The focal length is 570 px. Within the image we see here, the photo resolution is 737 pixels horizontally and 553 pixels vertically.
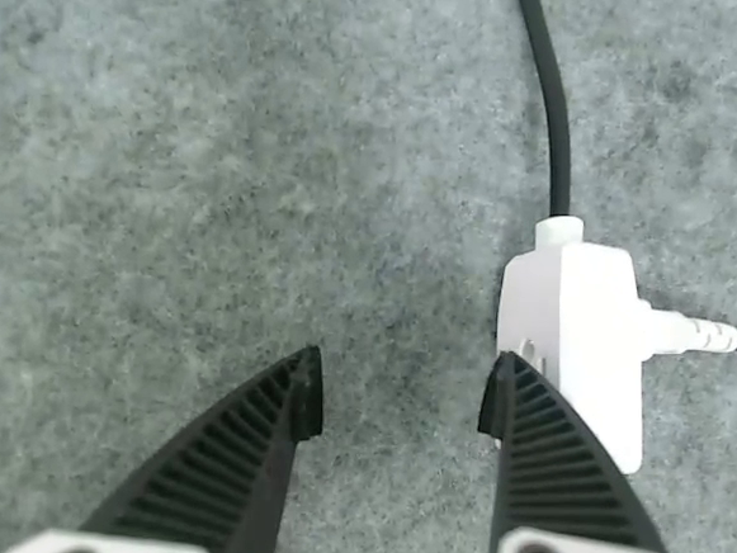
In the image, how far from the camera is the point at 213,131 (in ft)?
0.476

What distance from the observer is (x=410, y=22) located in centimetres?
15.8

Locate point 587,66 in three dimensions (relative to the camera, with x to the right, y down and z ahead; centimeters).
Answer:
(6.4, -6.1, 16.7)

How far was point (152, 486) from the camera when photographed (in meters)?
0.086

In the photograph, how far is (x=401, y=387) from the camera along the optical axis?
0.475 feet

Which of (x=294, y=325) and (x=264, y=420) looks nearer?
(x=264, y=420)

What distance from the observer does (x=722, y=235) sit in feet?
0.551

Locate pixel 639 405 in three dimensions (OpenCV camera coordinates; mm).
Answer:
(59, 28, 126)

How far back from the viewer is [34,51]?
0.140 meters

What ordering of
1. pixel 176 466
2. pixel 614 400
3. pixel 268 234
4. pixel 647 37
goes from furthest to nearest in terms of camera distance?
1. pixel 647 37
2. pixel 268 234
3. pixel 614 400
4. pixel 176 466

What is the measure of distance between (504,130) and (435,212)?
31 mm

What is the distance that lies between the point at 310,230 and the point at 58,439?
0.075 metres

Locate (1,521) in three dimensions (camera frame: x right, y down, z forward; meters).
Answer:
(-0.081, 0.054, 0.126)

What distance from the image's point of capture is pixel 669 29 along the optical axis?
173 millimetres

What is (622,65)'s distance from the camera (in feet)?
0.554

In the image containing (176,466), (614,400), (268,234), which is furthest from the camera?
(268,234)

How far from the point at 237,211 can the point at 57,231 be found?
42 mm

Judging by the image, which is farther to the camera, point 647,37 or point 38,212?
point 647,37

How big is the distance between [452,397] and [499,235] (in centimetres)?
4.5

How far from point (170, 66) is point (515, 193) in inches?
3.78

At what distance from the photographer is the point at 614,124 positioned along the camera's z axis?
0.545ft

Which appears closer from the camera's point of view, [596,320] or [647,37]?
[596,320]

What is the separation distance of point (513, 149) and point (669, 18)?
0.068 meters
